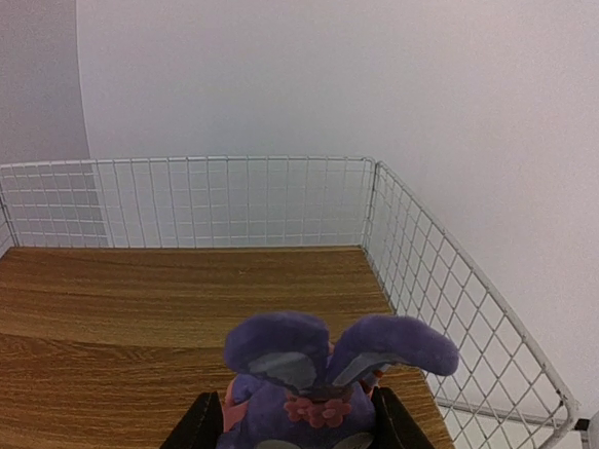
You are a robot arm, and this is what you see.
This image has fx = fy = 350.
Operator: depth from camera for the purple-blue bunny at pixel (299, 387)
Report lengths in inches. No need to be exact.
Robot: 3in, roughly.
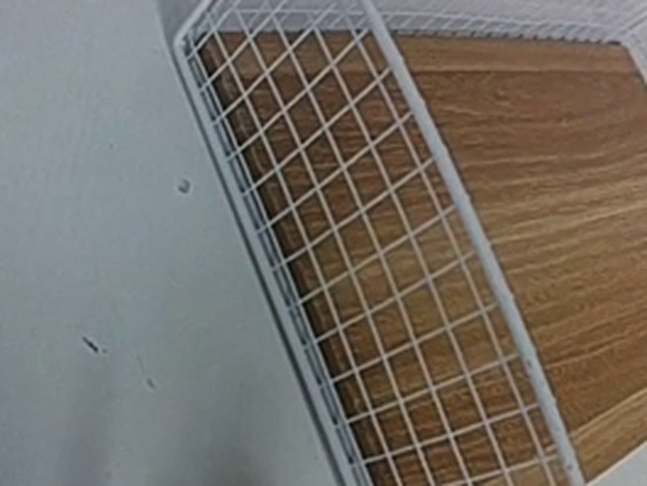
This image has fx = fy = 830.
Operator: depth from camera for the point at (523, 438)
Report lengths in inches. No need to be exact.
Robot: 11in, roughly.
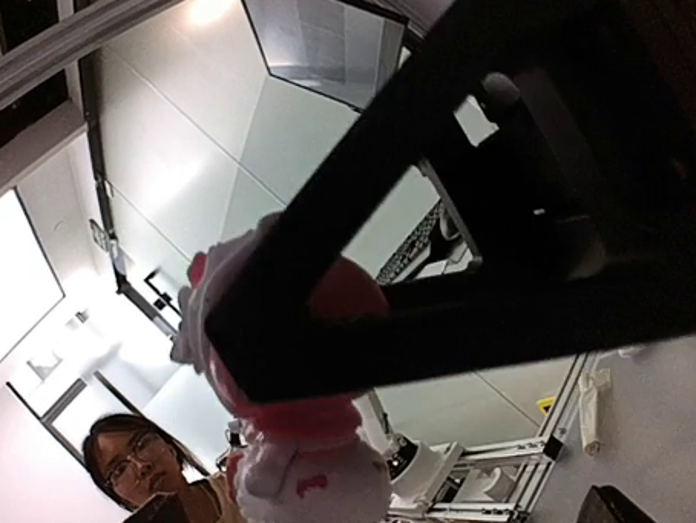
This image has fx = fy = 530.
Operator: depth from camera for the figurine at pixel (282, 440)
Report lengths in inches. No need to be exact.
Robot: 3in, roughly.
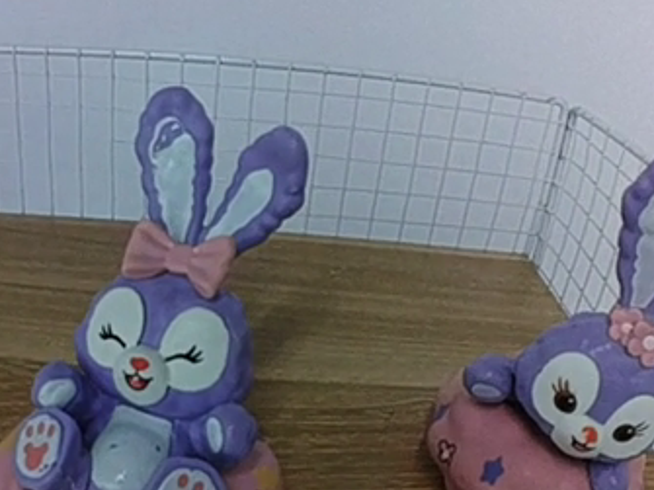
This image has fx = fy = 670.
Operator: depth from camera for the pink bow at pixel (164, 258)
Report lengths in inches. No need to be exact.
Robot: 5in, roughly.
